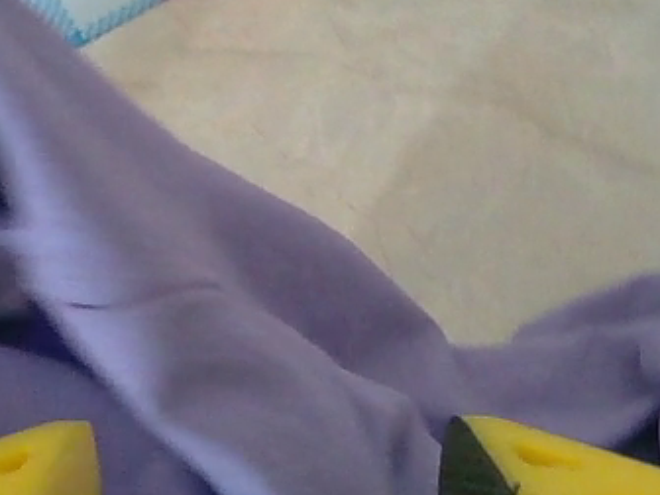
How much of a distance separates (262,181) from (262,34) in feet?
0.549

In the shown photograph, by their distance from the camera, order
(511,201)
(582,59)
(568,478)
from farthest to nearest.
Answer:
(582,59)
(511,201)
(568,478)

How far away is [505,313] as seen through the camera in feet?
1.319

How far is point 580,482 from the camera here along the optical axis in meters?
0.078

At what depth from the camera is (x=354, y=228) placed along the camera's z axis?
462 millimetres

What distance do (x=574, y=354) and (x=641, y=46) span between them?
0.820ft

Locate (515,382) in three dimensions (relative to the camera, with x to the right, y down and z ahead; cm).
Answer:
(7.6, 5.5, 33.3)

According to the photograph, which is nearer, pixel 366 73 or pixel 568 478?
pixel 568 478

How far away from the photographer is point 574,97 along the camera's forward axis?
1.573 ft

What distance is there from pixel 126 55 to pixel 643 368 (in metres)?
0.501

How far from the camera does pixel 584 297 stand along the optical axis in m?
0.373

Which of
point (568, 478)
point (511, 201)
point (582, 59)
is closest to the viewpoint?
point (568, 478)

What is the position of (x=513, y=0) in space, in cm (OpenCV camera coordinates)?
(13.2, -17.7, 55.2)

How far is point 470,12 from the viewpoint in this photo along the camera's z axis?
0.558 metres

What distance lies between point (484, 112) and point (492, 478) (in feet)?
1.422

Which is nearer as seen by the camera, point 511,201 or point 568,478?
point 568,478

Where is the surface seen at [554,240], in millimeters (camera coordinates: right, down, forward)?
(118, -5, 421)

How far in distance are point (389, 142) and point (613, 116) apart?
133 mm

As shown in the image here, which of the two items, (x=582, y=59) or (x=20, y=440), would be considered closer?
(x=20, y=440)

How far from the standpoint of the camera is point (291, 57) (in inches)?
22.95

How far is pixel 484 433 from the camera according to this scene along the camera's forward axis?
8.8 centimetres

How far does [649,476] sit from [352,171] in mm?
418

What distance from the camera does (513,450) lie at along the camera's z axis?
0.085 metres
